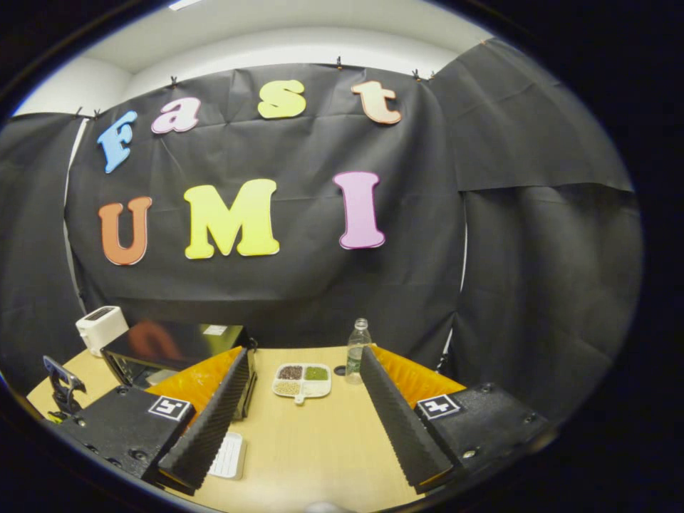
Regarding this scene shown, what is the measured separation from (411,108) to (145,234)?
1232mm

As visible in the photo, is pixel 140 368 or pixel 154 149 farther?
pixel 154 149

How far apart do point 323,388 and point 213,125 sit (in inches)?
42.39

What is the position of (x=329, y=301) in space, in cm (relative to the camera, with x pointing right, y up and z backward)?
(-4.0, -17.4, -78.1)

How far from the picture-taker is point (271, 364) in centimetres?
60.7

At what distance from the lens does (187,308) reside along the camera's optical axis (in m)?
0.68

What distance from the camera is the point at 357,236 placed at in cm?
76.2

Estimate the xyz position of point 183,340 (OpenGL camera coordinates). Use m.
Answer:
(-0.359, -0.225, -0.406)

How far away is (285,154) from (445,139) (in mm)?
665

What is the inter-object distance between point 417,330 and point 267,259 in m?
0.66

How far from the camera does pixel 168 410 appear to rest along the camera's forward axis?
1.92 inches

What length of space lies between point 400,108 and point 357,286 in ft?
2.80

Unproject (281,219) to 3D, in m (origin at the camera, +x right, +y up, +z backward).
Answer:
(-0.200, 0.140, -0.738)

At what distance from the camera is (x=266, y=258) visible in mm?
737

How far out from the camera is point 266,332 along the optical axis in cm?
75.3

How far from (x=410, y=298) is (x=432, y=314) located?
0.14 m

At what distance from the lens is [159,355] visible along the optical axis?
0.32 metres

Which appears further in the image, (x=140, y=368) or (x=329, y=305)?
(x=329, y=305)

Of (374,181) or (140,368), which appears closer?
(140,368)

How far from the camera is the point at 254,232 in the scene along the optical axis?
2.385 feet

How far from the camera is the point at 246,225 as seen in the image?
28.36 inches
